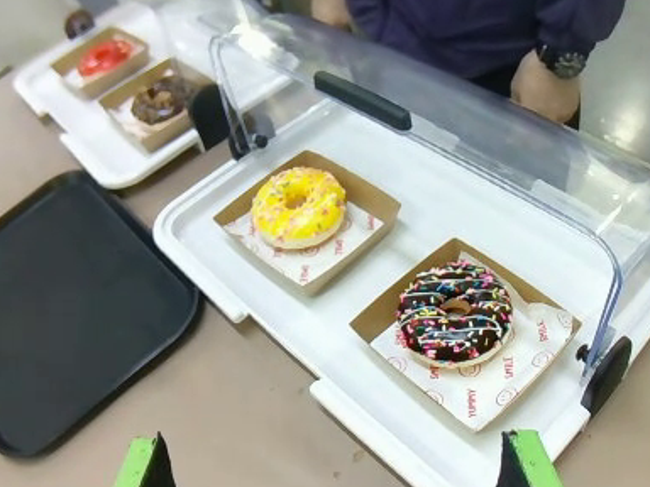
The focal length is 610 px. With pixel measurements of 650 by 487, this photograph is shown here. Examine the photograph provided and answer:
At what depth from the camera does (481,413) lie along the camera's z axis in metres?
0.43

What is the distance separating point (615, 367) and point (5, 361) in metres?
0.57

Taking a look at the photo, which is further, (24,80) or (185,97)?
(24,80)

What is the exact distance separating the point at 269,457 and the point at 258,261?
7.77 inches

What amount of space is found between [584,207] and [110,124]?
66.6 cm

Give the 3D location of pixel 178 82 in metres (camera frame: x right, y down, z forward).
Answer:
(-0.201, -0.218, 0.796)

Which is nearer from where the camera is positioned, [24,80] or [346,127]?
[346,127]

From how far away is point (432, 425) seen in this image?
0.45 m

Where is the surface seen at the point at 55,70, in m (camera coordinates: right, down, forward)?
(-0.455, -0.289, 0.930)

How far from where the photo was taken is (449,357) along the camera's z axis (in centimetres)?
45.9

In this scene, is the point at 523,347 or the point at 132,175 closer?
the point at 523,347

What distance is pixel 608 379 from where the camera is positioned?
39.7cm

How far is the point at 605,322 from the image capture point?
350 mm

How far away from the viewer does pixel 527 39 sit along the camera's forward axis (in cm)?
72.7

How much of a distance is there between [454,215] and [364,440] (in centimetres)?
25.5

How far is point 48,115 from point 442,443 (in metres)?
0.76

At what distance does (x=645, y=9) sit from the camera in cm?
242.6

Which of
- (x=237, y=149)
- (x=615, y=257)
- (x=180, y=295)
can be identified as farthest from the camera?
(x=237, y=149)

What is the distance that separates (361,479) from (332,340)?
125mm

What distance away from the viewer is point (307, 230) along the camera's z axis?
0.57m

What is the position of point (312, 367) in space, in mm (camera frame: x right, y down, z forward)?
(-11, 100, 485)

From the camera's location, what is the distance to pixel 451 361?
0.46m

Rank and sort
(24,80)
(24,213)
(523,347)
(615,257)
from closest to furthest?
(615,257) → (523,347) → (24,213) → (24,80)
